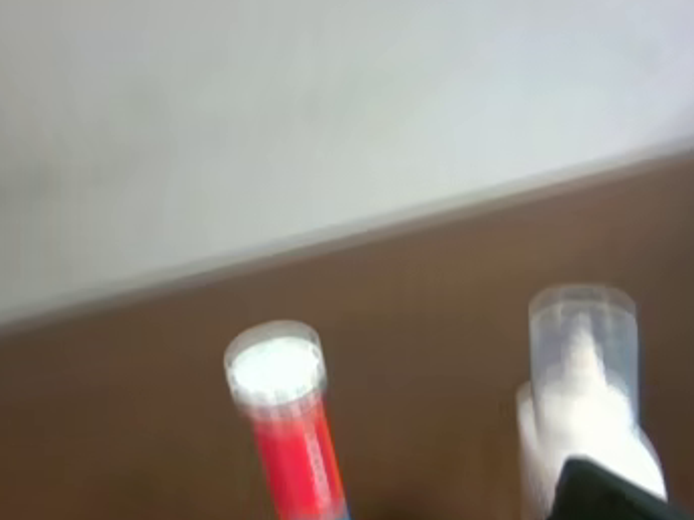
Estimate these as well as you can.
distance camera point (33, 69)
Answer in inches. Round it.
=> Close to 21 in.
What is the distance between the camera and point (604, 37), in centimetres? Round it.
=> Around 64 cm.
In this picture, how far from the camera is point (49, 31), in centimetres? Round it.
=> About 54 cm from the camera.
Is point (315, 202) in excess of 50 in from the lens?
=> No.
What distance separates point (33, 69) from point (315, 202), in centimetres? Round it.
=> My estimate is 29 cm.
